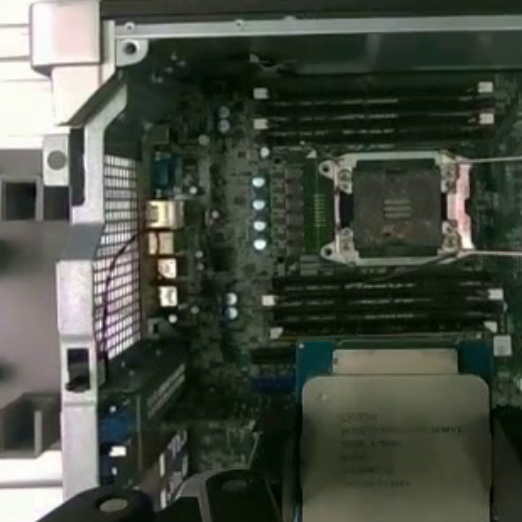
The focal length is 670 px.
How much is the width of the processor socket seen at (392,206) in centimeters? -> 8.7 cm
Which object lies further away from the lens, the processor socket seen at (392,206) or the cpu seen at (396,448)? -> The processor socket
